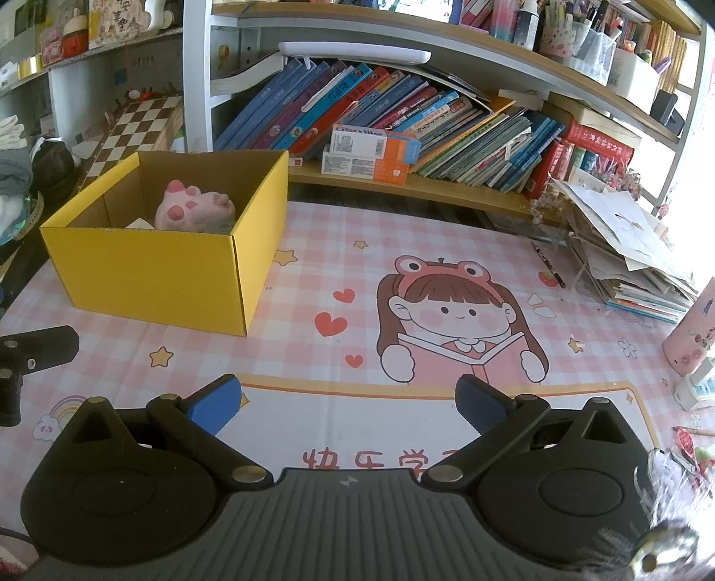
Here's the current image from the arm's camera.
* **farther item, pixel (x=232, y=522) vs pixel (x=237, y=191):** pixel (x=237, y=191)
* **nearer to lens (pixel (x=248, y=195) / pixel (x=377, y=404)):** pixel (x=377, y=404)
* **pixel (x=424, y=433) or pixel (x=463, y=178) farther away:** pixel (x=463, y=178)
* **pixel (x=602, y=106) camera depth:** 46.1 cm
